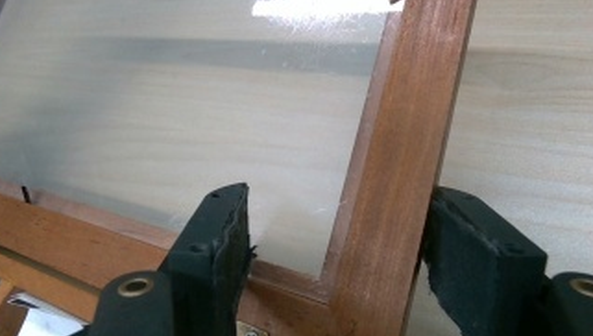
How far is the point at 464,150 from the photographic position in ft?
0.534

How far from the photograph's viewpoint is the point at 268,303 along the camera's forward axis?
0.087 metres

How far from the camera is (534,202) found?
143 millimetres

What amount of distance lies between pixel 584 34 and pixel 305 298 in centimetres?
17.2

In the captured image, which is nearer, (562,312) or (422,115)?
(562,312)

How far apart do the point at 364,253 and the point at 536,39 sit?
5.93 inches

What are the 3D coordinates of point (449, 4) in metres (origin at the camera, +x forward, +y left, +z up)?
(0.102, -0.039, 0.041)

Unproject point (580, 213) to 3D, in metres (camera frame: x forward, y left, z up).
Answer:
(0.136, -0.099, -0.016)

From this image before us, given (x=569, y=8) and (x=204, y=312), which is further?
(x=569, y=8)

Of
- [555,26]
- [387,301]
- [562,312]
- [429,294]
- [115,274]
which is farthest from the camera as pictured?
[555,26]

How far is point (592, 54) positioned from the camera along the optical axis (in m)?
0.166

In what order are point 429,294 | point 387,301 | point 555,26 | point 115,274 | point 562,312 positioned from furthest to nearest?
point 555,26 > point 429,294 > point 115,274 > point 387,301 > point 562,312

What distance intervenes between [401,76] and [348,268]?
0.049 m

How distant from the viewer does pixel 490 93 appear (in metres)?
0.172

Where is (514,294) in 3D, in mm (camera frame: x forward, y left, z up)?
(69, -39, -23)

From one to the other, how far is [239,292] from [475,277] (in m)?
0.047

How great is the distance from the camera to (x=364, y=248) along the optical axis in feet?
0.288

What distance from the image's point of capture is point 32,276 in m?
0.134

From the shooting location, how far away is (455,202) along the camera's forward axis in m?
0.085

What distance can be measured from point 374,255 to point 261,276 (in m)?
0.027

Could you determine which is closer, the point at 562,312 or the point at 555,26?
the point at 562,312

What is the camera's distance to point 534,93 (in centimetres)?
16.5

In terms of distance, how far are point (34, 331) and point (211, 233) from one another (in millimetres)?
98
